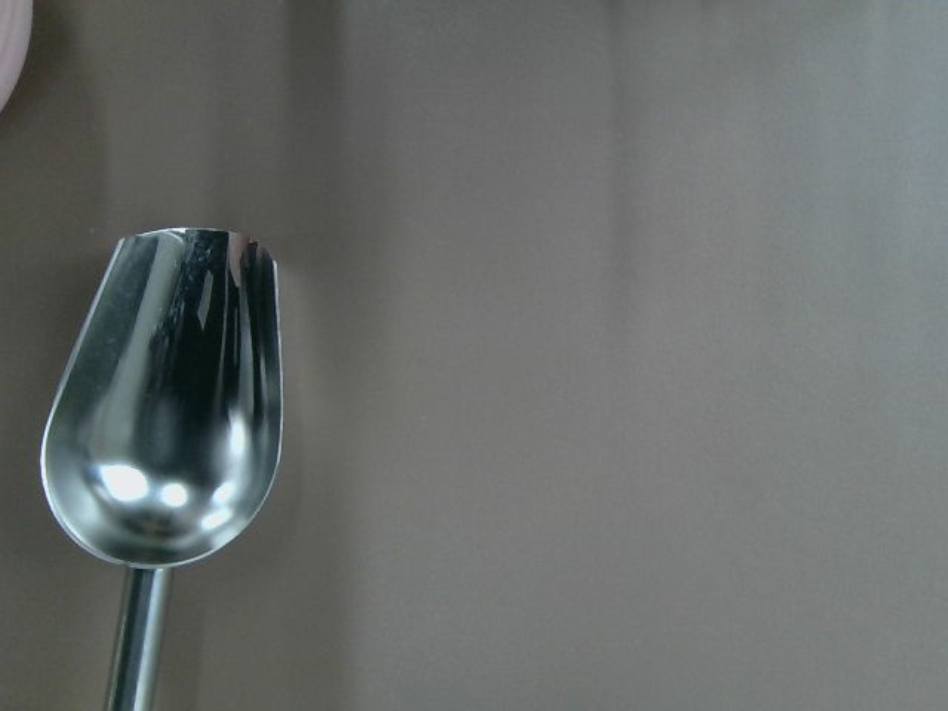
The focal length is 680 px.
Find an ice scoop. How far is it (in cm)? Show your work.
Pixel: (163, 430)
Opposite edges: (46, 424), (261, 505)
Span in the image = sqrt((261 - 46)^2 + (505 - 424)^2) = 230 px
Real span: about 9.6 cm
Depth = focal length * real span / span in the image = 680 * 9.6 / 230 = 28.4 cm
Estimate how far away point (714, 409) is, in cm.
33.4
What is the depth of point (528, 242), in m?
0.328
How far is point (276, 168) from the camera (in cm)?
32.3
